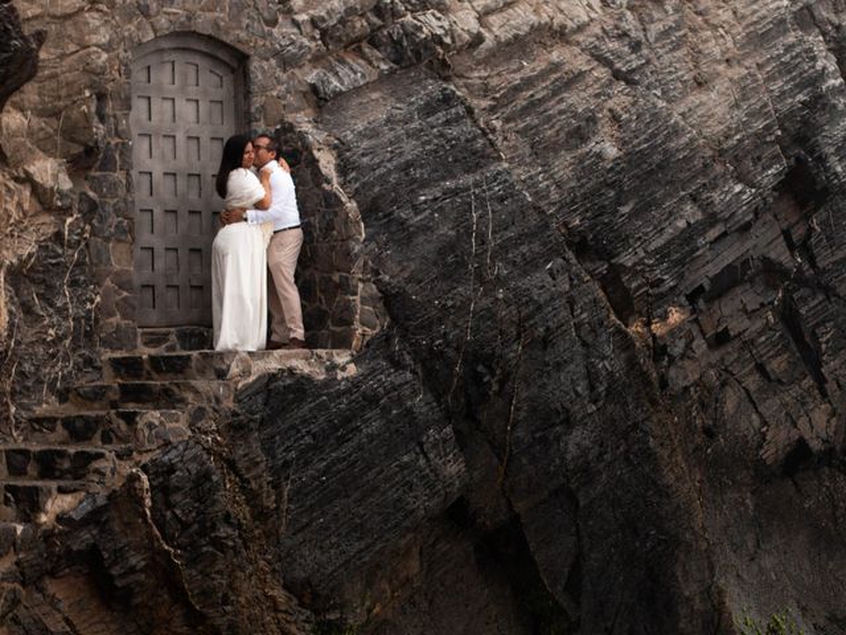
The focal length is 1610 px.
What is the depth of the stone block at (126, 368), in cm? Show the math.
Edges: (108, 370), (146, 370)
True size ≈ 30.0 cm
Size in the image = 146 − 108 = 38 px
Depth = focal length × true size ÷ size in the image = 1610 × 30.0 ÷ 38 = 1271.1 cm
